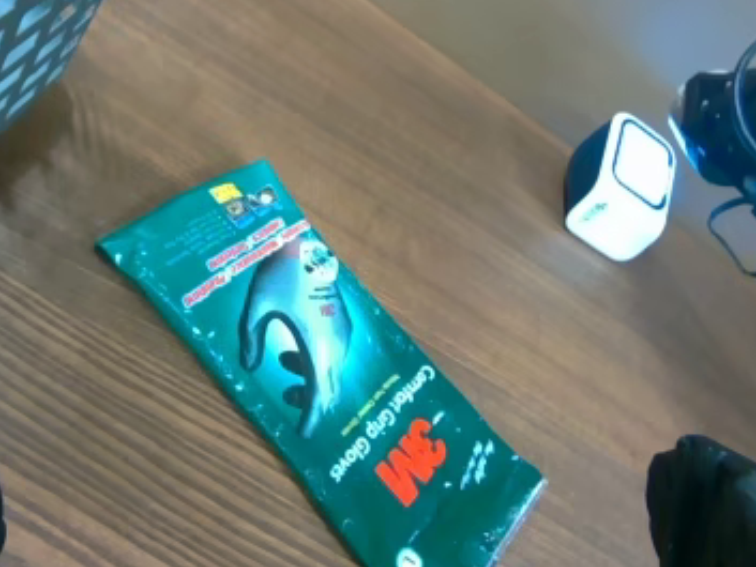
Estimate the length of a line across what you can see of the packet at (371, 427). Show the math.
Actual size: about 29.1 cm
Edges: (172, 201), (491, 564)
Size in pixels = sqrt((491 - 172)^2 + (564 - 201)^2) = 483 px
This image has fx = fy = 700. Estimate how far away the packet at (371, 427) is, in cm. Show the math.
Depth = focal length * actual size / size in pixels = 700 * 29.1 / 483 = 42.2 cm
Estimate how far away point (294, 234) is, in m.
0.464
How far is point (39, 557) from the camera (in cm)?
30.1
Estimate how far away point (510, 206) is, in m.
0.659
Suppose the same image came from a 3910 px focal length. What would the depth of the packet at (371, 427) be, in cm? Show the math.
Depth = focal length * actual size / size in pixels = 3910 * 29.1 / 483 = 235.6 cm
